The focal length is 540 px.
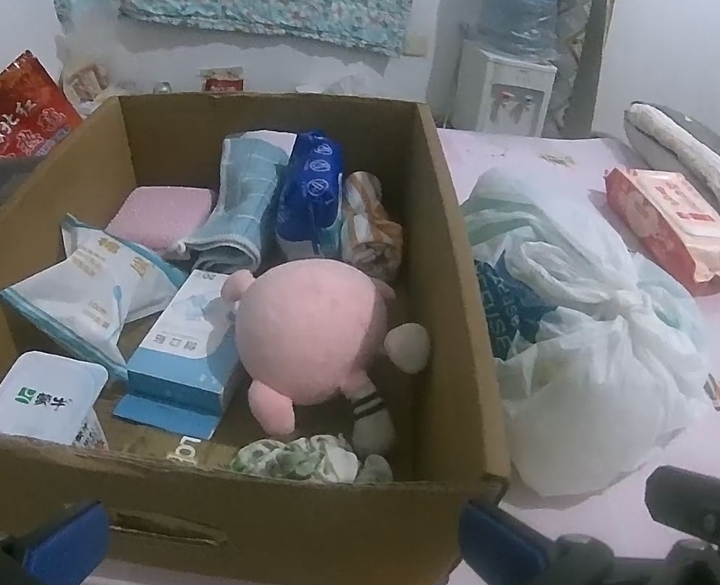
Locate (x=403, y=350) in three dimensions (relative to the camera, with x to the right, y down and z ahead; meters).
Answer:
(0.025, 0.032, 0.309)

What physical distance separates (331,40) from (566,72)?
2.703 feet

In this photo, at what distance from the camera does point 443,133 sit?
730 millimetres

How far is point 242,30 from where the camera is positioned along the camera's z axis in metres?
1.684

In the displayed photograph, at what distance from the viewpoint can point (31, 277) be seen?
11.79 inches

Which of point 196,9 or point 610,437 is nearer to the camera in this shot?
point 610,437

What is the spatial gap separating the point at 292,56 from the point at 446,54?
21.58 inches

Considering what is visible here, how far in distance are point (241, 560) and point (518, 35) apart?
5.844ft

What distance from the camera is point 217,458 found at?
0.281m

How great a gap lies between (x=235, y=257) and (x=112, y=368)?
13.3 cm

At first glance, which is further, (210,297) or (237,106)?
(237,106)

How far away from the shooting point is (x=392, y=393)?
32.9 cm

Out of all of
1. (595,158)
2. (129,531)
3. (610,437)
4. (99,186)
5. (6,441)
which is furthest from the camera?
(595,158)

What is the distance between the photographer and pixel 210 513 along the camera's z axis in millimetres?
198

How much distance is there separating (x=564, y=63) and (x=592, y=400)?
69.72 inches

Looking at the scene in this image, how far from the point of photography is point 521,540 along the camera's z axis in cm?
10.3

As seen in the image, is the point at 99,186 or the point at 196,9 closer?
the point at 99,186

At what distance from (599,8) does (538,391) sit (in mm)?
1846

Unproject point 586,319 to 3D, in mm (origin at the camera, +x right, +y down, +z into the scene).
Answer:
(137, 12, 308)

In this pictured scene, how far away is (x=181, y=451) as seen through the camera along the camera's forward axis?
274mm

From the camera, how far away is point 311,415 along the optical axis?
0.317 m

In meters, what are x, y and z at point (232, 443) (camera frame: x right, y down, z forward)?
(-0.076, 0.090, 0.312)

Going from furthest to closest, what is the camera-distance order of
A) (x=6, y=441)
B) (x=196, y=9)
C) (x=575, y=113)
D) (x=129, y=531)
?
(x=575, y=113) → (x=196, y=9) → (x=129, y=531) → (x=6, y=441)
